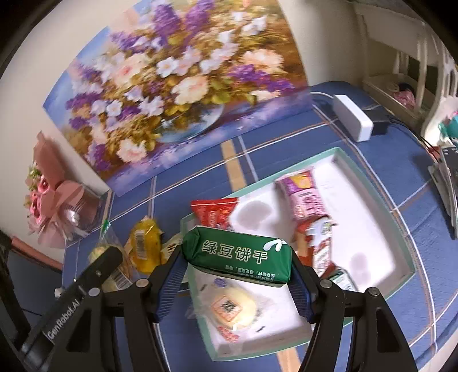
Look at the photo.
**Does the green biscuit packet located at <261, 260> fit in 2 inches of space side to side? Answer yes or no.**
yes

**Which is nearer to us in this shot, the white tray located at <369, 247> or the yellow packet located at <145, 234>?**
the white tray

